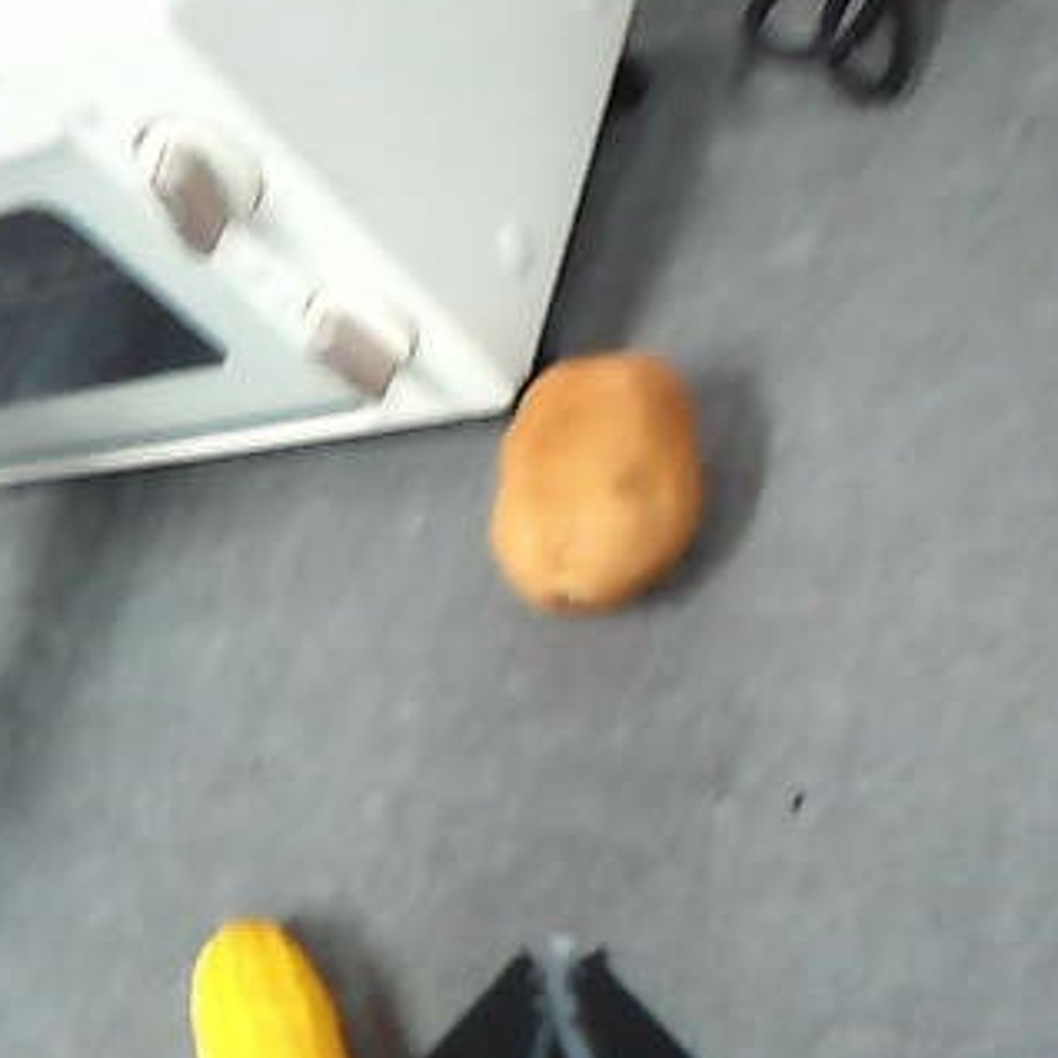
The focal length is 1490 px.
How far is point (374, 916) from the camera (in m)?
0.480
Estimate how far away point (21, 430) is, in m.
0.619
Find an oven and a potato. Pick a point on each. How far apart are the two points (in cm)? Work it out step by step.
Oven: at (114, 154), depth ≈ 43.4 cm
Potato: at (600, 480), depth ≈ 44.1 cm
Difference across the image ≈ 16.8 cm
Depth difference = 44.1 − 43.4 = 0.7 cm
Straight-line distance = √(difference across the image² + depth difference²) = √(16.8² + 0.7²) = 16.8 cm
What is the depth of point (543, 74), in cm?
52.0
